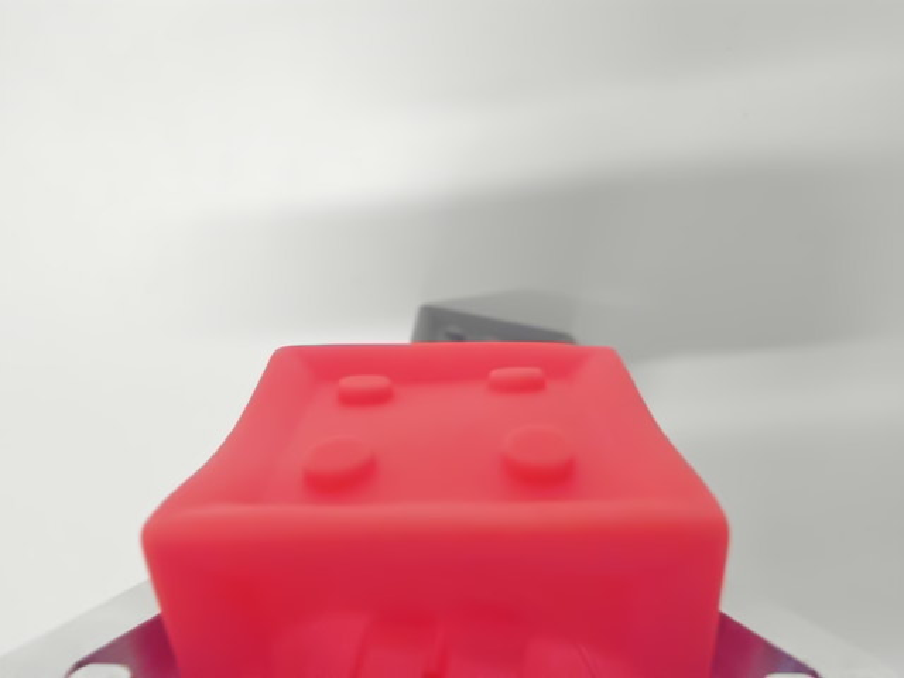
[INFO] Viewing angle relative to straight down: 17°
